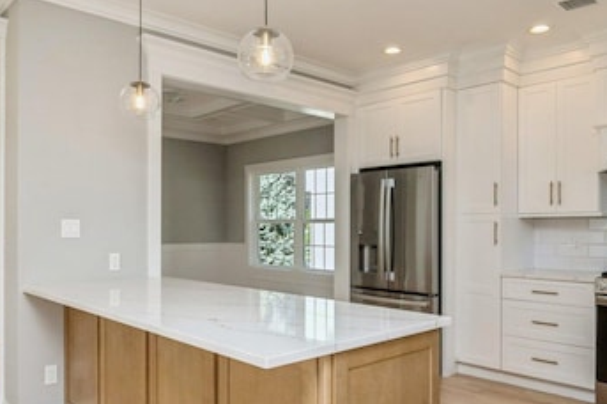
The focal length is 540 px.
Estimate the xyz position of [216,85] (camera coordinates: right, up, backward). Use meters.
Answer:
(-0.64, 0.85, -4.02)

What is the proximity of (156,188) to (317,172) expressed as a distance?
325 centimetres

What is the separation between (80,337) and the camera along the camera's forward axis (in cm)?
311

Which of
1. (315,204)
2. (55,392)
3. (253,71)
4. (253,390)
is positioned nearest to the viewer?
(253,390)

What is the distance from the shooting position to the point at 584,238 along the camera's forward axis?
14.4 feet

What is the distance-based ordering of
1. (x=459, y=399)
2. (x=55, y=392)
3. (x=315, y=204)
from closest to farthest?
1. (x=55, y=392)
2. (x=459, y=399)
3. (x=315, y=204)

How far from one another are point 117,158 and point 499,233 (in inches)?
116

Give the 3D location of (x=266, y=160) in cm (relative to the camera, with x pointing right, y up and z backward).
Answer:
(-50, 55, -727)

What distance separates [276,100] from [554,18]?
83.2 inches

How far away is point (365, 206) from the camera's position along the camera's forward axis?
192 inches

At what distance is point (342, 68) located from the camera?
493cm

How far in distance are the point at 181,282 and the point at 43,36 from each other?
1673 mm

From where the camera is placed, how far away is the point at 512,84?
4467mm

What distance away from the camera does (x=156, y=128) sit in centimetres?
373

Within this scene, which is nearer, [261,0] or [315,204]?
[261,0]

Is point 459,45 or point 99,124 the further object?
point 459,45

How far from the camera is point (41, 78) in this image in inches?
127

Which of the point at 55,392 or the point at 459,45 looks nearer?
the point at 55,392

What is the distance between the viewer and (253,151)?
7.48 metres

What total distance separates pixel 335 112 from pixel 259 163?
8.23 ft

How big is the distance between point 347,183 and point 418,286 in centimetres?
122

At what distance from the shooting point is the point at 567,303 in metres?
3.98

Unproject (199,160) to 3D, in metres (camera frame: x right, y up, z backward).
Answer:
(-1.48, 0.58, -7.67)
